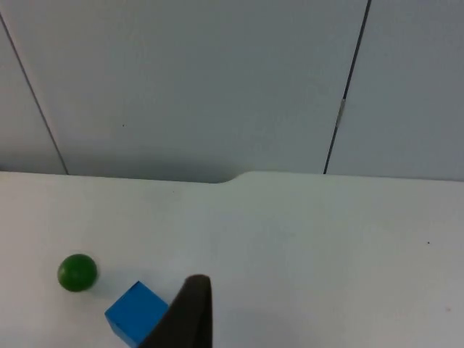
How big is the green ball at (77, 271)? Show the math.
True size ~ 4.4 cm
Endpoints: (77, 254), (77, 291)
Apparent size = 291 - 254 = 37 px
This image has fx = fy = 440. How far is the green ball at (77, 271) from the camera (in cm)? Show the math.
Distance = focal length * true size / apparent size = 440 * 4.4 / 37 = 52.3 cm
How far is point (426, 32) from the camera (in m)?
0.47
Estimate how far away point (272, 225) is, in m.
0.61
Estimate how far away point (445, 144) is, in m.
0.60
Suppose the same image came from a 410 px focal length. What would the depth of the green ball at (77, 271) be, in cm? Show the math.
Distance = focal length * true size / apparent size = 410 * 4.4 / 37 = 48.8 cm
